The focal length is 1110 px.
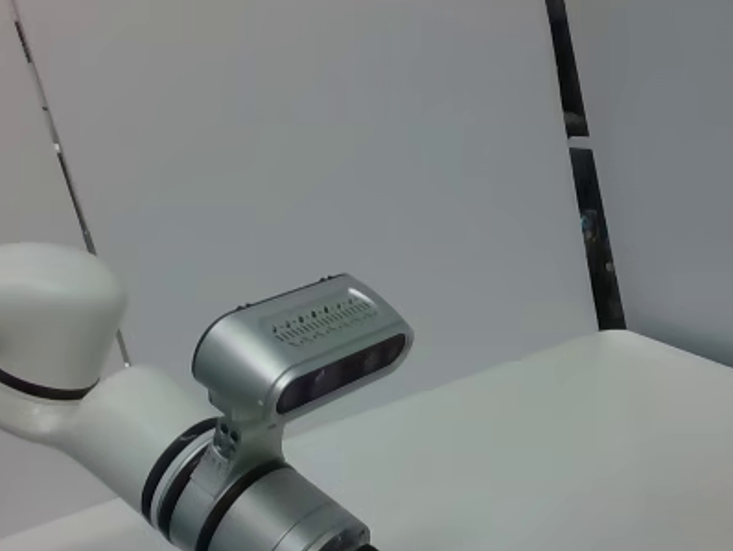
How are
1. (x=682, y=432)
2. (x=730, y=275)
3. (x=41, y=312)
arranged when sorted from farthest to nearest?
(x=730, y=275)
(x=682, y=432)
(x=41, y=312)

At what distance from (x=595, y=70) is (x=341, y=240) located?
9.76 inches

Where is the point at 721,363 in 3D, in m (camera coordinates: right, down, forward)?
(0.279, 0.070, 0.875)

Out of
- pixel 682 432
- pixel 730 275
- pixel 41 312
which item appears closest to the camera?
pixel 41 312

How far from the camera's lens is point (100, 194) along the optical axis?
0.820 meters

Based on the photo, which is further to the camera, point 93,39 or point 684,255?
point 684,255

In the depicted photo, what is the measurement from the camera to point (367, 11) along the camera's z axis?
0.860 meters

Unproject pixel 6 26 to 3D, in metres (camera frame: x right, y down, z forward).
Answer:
(-0.244, -0.168, 0.777)

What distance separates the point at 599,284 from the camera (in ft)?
3.264

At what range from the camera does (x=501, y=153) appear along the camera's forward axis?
0.923 metres

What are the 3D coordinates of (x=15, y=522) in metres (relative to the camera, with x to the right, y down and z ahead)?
(-0.263, 0.186, 0.839)

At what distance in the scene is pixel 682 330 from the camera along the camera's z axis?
2.991 feet

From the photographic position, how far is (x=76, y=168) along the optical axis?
2.661 feet

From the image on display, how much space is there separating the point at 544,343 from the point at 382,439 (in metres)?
0.196

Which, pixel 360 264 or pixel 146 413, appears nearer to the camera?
pixel 146 413

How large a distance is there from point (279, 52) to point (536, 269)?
11.37 inches

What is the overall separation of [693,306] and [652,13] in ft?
0.755

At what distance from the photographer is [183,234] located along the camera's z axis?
84.7 cm

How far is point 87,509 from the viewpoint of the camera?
854 millimetres

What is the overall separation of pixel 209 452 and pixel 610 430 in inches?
14.79

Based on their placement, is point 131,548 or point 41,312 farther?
point 131,548

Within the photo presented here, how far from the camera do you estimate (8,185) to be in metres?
0.798

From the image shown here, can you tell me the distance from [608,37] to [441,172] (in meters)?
0.165
